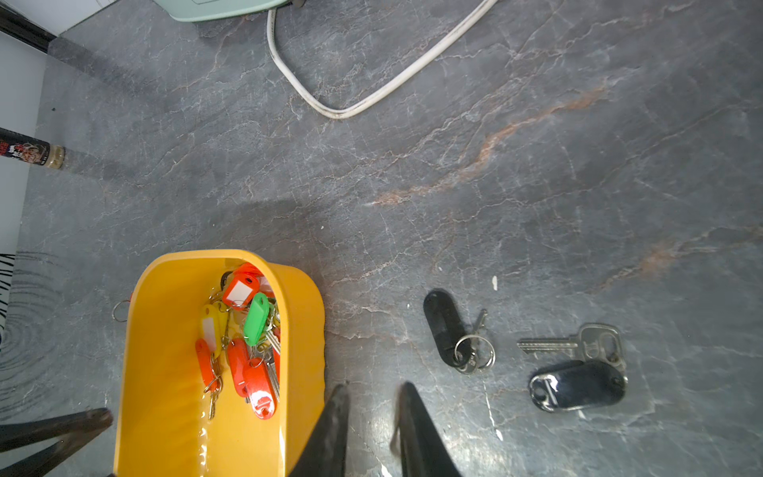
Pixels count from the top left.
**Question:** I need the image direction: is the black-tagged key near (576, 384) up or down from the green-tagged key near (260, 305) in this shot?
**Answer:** down

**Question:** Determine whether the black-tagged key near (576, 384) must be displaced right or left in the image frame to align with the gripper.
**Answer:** left

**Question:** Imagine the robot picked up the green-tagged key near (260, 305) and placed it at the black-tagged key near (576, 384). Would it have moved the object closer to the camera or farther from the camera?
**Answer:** closer

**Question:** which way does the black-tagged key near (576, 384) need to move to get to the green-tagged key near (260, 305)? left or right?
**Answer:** left

